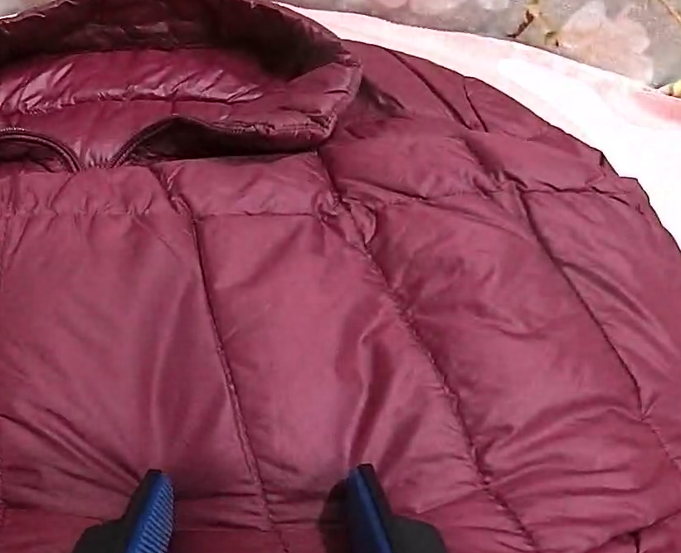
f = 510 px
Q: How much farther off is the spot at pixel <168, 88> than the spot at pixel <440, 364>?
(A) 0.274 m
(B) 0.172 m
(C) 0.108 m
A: (C)
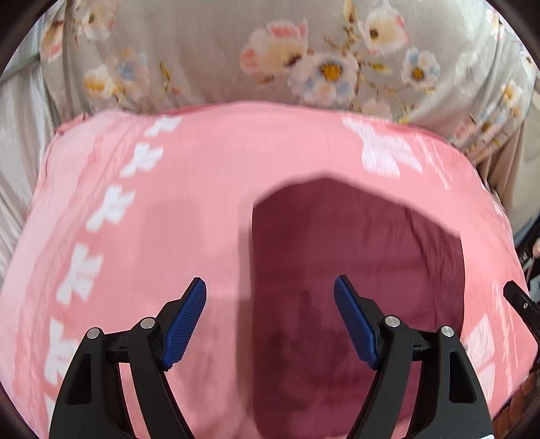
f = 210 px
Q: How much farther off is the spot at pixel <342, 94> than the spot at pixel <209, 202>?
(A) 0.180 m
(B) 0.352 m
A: (A)
